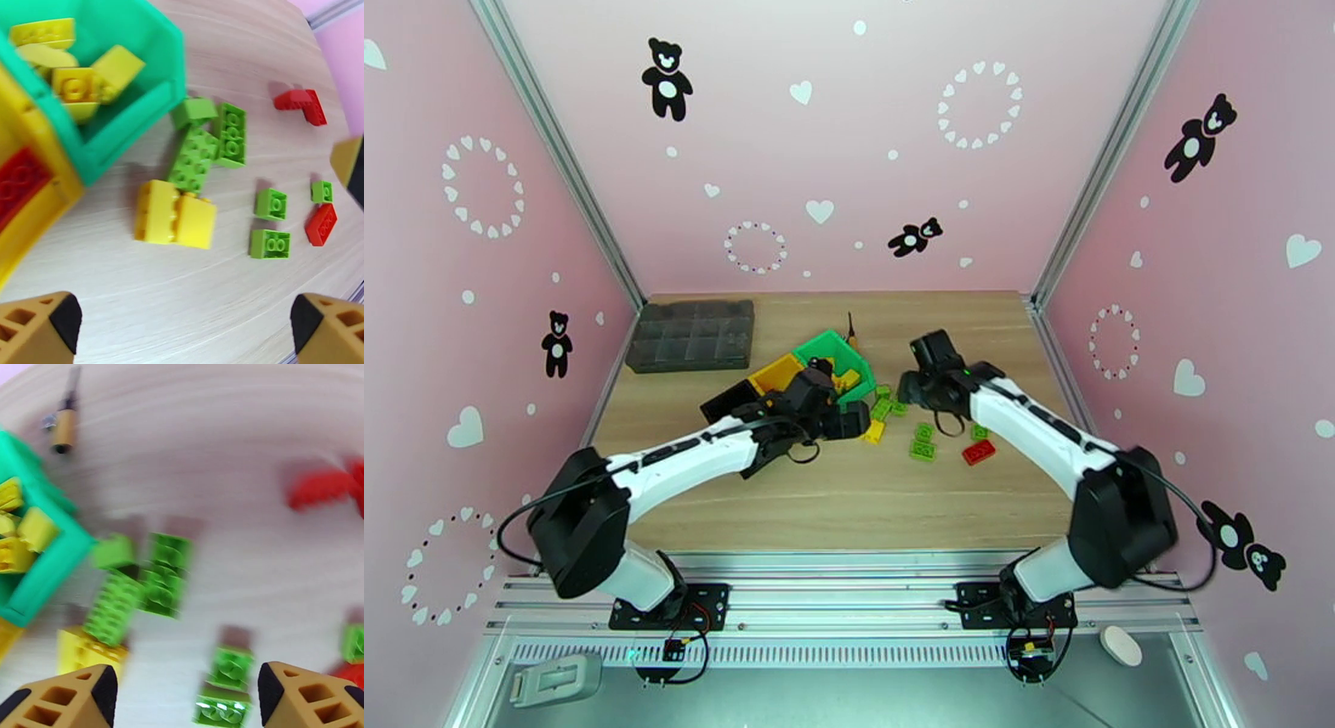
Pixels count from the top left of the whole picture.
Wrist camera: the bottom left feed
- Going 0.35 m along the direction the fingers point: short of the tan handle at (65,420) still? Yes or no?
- No
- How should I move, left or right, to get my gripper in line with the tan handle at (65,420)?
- Left
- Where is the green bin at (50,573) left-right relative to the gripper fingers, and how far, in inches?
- 4.6 in to the left
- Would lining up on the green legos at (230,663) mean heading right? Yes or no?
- Yes
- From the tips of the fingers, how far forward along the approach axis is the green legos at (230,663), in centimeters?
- 6.6 cm
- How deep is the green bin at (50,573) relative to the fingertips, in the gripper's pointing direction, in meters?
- 0.107 m
